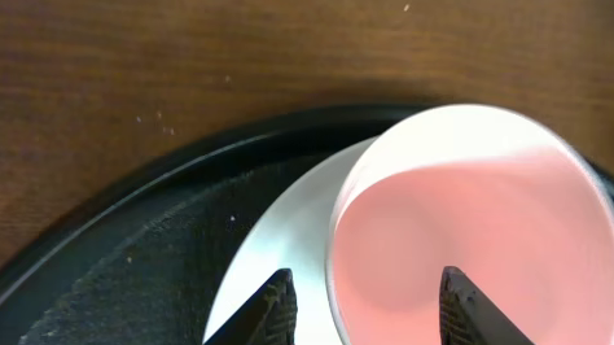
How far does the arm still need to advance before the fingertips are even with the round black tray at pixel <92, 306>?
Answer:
1.7 in.
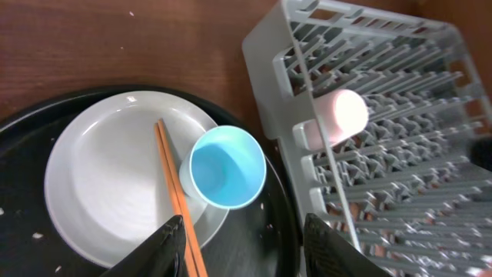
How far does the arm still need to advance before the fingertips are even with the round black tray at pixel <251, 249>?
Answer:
5.8 in.
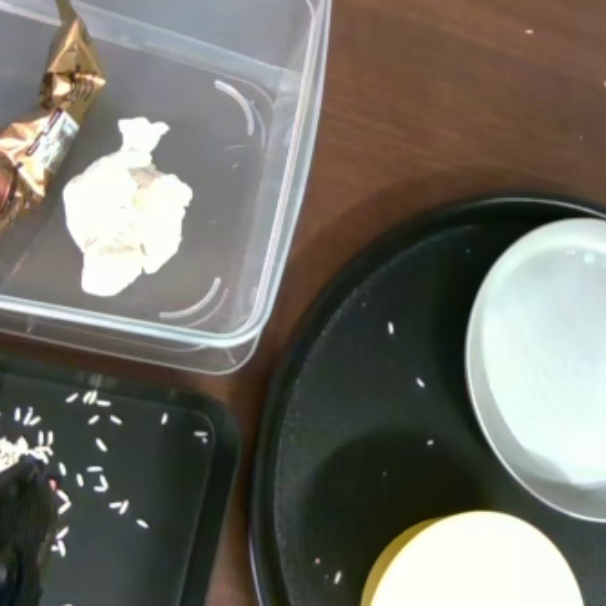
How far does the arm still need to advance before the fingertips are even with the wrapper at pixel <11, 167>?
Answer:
8.6 in.
